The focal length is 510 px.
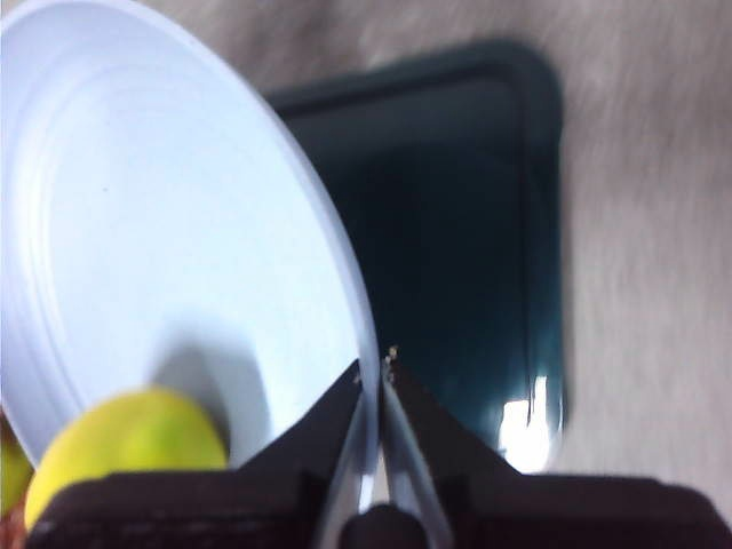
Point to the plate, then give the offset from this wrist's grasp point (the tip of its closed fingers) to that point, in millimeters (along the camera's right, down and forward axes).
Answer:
(149, 253), offset (-81, -37, 60)

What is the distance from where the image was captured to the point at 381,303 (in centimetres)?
22.6

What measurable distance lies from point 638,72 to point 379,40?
104mm

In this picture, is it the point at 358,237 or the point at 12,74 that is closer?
the point at 12,74

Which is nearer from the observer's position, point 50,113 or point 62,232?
point 50,113

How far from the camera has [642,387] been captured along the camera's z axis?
0.185 meters

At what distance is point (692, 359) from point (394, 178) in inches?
5.08

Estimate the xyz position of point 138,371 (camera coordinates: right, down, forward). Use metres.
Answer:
(-0.093, 0.039, 0.203)

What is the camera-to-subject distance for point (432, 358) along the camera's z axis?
217 millimetres

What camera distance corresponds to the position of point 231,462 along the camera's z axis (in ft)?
0.614

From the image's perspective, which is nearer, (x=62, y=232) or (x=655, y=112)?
(x=655, y=112)

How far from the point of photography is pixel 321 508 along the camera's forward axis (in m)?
0.073

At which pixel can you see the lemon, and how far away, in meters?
(126, 448), 0.170 meters

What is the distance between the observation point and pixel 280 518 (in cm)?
5.3

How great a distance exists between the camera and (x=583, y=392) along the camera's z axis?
19.4 cm

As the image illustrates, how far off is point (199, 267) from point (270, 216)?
1.60 inches

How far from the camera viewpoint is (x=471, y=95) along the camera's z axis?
7.93 inches

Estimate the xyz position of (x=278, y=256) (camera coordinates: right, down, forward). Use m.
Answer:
(-0.028, -0.005, 0.152)

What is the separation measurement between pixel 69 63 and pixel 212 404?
0.399ft
